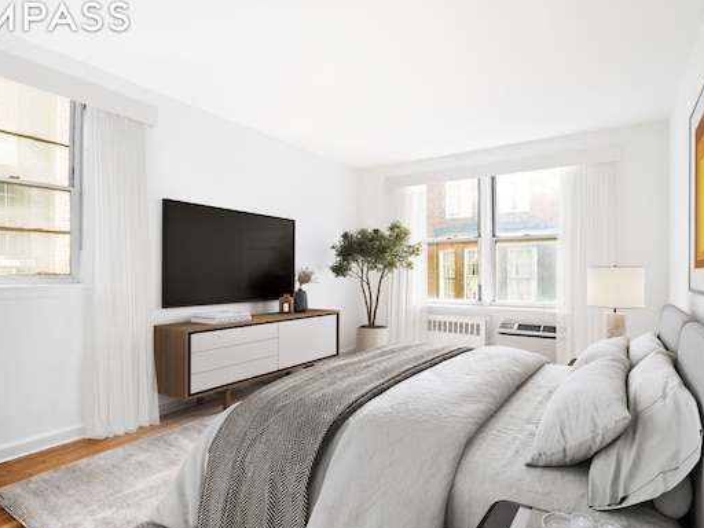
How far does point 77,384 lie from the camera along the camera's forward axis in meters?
2.95

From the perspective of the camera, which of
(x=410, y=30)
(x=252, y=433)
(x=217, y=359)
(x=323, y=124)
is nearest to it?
(x=252, y=433)

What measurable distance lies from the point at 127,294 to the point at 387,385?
2083 mm

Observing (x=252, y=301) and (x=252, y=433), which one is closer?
(x=252, y=433)

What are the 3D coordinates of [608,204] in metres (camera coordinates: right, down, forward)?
(2.45, -0.57, 4.58)

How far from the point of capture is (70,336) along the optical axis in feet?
9.54

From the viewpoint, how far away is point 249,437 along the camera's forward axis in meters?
1.73

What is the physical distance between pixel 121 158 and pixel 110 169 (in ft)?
0.40

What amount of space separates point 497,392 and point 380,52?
216 cm

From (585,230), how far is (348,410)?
151 inches

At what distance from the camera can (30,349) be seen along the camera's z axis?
2.70 m

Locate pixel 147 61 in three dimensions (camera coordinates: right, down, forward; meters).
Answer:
(-1.35, -1.34, 2.95)

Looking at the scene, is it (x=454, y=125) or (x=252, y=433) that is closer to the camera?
(x=252, y=433)

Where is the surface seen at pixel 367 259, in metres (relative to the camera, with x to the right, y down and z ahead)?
(0.17, -0.05, 5.20)

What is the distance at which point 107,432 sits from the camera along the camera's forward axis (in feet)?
9.79

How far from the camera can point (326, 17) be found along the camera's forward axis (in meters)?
2.50

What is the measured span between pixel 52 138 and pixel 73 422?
1.90 metres

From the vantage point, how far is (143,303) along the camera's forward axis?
3.24 m

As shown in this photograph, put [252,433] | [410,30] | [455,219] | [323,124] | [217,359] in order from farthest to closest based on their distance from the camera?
[455,219] → [323,124] → [217,359] → [410,30] → [252,433]

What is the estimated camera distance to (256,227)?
4348mm

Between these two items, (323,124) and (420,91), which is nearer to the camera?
(420,91)

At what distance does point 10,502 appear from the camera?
6.81 feet

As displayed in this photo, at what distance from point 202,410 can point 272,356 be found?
2.33 ft
